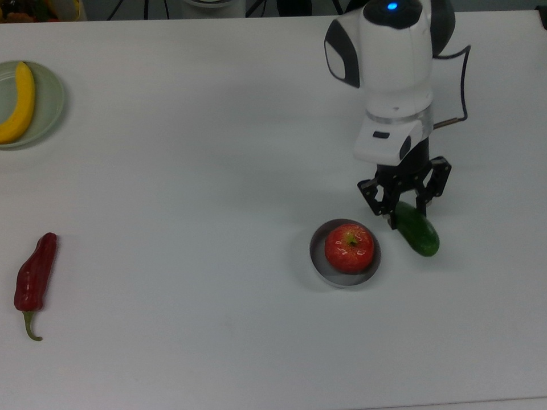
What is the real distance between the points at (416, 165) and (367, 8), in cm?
22.9
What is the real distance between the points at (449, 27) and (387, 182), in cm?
22.9
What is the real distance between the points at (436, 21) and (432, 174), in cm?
23.0
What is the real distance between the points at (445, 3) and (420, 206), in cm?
30.5
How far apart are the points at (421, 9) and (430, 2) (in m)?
0.099
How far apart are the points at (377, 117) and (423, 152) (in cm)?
9.3
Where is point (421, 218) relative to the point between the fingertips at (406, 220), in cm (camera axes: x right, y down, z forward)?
2.2, -0.3, -1.1
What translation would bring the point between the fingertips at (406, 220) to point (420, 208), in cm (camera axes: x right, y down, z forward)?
1.7, -1.9, -1.7
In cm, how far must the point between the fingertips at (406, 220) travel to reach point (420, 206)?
3.4
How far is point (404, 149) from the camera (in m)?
0.659
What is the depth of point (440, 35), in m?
0.695
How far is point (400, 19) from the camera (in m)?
0.590
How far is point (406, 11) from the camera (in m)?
0.594
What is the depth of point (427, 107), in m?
0.661
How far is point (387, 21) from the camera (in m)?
0.592
